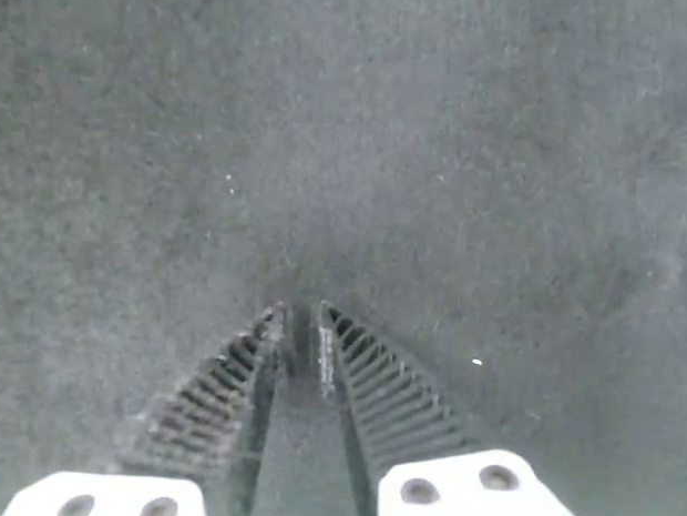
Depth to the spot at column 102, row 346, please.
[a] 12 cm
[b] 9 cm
a
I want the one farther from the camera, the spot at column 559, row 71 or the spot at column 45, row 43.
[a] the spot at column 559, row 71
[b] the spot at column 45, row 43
a
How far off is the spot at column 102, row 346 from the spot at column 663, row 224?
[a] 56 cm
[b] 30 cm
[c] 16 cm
c
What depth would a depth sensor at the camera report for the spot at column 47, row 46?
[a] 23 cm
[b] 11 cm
b
